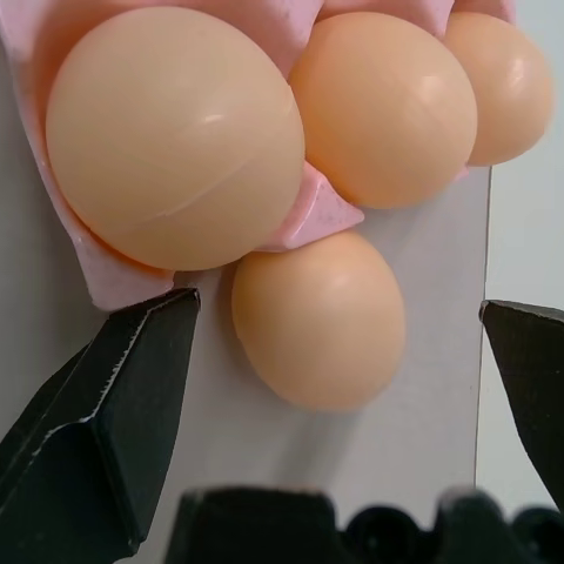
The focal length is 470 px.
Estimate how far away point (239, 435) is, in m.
0.113
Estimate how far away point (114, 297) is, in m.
0.076
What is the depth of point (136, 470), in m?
0.065
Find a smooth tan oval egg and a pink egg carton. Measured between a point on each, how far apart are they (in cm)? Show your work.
Smooth tan oval egg: at (176, 128), depth ≈ 6.0 cm
Pink egg carton: at (40, 29), depth ≈ 6.1 cm
Gap in the image plane ≈ 2.3 cm
Depth gap = 6.1 - 6.0 = 0.1 cm
Straight-line distance = √(gap in the image plane² + depth gap²) = √(2.3² + 0.1²) = 2.3 cm
